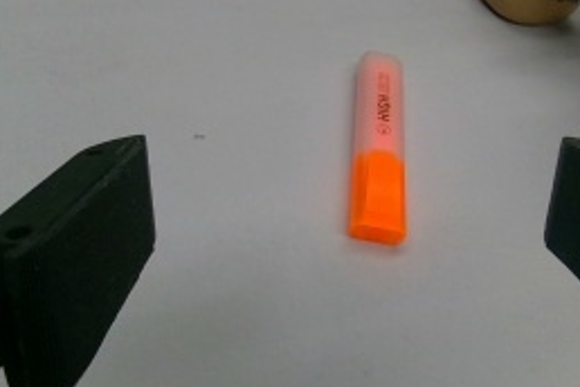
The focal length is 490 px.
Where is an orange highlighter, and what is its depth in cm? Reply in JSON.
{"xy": [376, 190], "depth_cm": 21.3}
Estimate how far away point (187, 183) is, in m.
0.212
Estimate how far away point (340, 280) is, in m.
0.197
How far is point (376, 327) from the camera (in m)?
0.187
